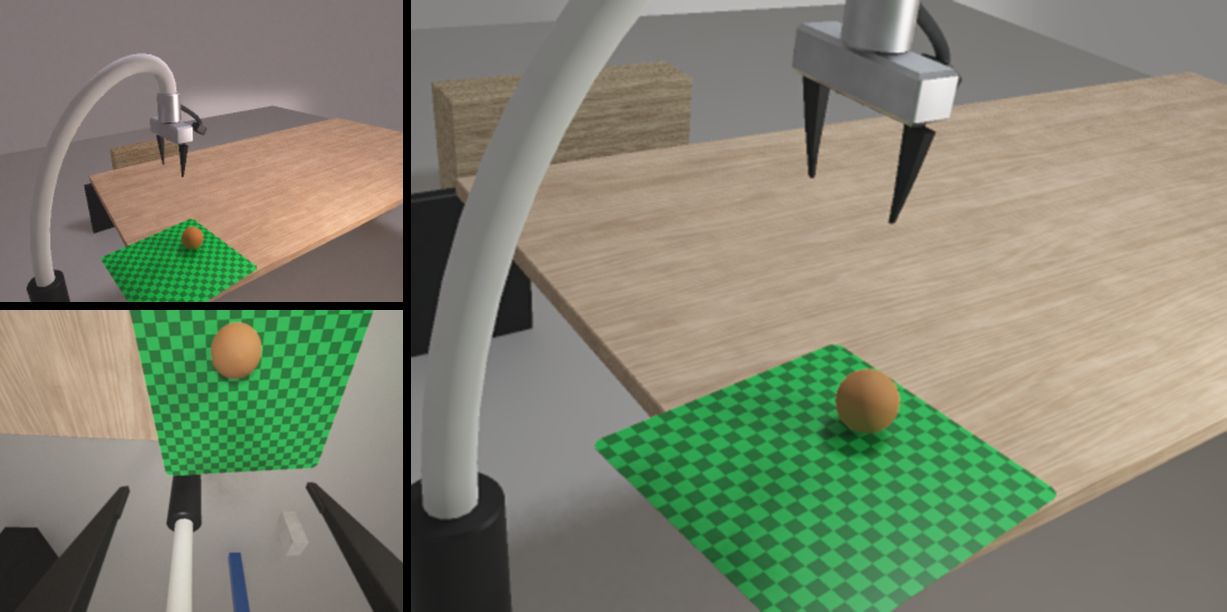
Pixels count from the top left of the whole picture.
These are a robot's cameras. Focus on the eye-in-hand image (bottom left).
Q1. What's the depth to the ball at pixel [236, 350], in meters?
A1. 0.25 meters

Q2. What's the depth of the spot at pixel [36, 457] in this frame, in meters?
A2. 1.53 meters

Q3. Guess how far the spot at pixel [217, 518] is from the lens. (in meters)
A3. 2.00 meters

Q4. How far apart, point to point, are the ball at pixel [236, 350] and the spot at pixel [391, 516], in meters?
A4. 2.63 meters

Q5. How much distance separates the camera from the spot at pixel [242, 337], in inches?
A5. 10 inches

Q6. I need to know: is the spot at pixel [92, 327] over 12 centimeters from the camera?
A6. Yes

